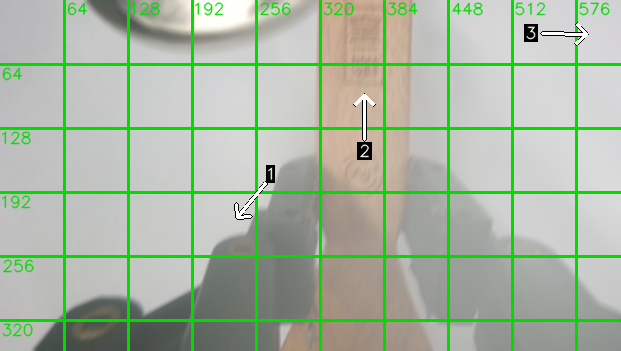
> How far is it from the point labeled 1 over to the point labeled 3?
Approximately 6.0 inches.
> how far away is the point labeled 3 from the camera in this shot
Approximately 5.6 inches.
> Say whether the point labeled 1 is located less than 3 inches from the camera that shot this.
Nope.
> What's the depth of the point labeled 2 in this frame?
Approximately 3.4 inches.
